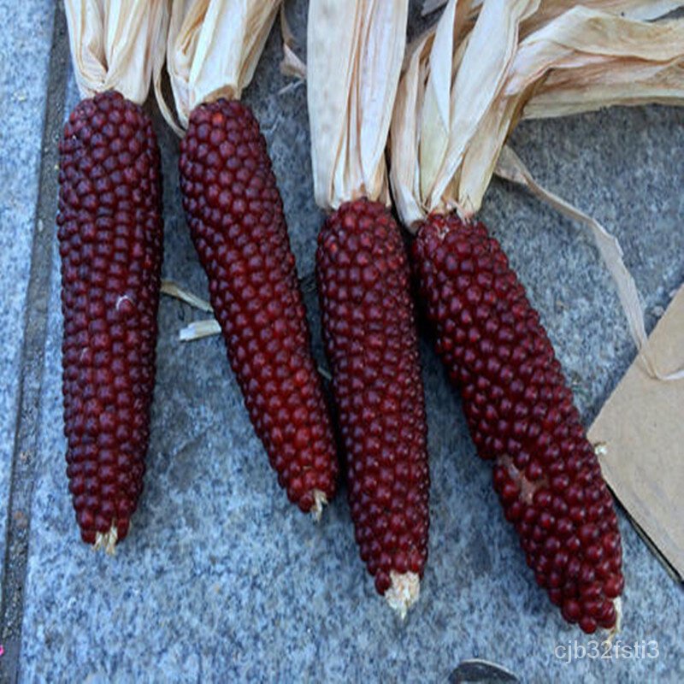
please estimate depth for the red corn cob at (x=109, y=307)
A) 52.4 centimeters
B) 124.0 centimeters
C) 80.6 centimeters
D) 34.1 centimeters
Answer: A) 52.4 centimeters
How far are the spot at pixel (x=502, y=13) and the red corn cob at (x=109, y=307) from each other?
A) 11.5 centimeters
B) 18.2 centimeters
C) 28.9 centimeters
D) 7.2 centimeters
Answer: B) 18.2 centimeters
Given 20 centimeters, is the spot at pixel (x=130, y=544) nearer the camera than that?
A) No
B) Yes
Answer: A) No
